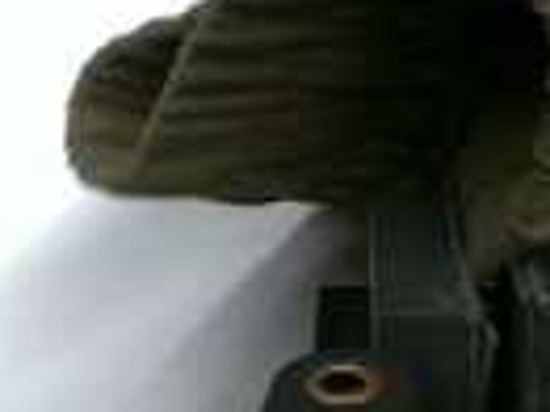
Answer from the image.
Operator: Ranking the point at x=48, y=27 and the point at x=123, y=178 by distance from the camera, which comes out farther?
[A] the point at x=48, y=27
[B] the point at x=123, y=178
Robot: A
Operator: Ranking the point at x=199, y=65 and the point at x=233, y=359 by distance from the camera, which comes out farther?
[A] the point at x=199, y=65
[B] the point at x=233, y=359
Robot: B
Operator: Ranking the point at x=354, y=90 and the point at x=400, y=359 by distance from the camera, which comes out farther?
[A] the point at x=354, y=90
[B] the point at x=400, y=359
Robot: A
